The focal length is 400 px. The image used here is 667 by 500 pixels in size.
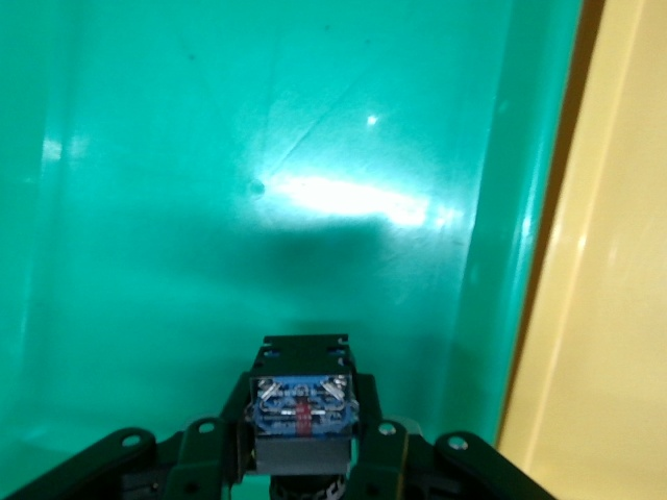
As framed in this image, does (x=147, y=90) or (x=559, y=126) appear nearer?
(x=559, y=126)

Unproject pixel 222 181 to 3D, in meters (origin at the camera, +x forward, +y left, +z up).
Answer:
(0.194, 0.055, 0.034)

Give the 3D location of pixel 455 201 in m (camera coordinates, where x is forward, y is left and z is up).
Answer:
(0.192, -0.057, 0.024)

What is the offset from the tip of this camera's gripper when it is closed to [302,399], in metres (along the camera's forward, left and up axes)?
(-0.034, 0.000, 0.012)

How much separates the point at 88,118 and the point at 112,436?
15.4cm

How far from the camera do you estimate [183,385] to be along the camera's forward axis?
0.661 feet

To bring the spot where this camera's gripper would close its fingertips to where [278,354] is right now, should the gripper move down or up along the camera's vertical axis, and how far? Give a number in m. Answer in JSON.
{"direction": "up", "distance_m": 0.022}

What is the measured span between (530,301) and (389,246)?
0.218 feet

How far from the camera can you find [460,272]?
0.638 feet

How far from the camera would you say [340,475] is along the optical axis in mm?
137

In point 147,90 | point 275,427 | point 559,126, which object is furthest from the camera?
point 147,90

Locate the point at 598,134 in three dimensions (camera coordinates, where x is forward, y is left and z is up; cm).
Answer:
(16.3, -10.7, 4.8)

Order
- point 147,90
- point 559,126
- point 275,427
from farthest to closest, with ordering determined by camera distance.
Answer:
point 147,90 > point 559,126 > point 275,427

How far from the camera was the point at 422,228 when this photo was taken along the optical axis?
194mm

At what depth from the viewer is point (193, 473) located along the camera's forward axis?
9.2 cm

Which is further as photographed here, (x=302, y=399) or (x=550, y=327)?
(x=550, y=327)

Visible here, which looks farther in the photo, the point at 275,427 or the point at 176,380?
the point at 176,380

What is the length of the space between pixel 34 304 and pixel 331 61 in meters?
0.189

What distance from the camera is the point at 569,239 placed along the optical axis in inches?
6.59

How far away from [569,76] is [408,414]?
0.557 feet

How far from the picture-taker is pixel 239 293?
0.197 metres

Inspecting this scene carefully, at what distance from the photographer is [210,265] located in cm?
19.7

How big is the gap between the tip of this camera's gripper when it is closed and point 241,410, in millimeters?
41

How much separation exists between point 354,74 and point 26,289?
192 mm

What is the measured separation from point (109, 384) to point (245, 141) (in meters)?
0.140

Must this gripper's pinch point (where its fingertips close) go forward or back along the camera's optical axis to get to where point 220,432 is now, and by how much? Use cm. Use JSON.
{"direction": "back", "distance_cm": 5.0}

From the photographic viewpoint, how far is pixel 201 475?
0.091m
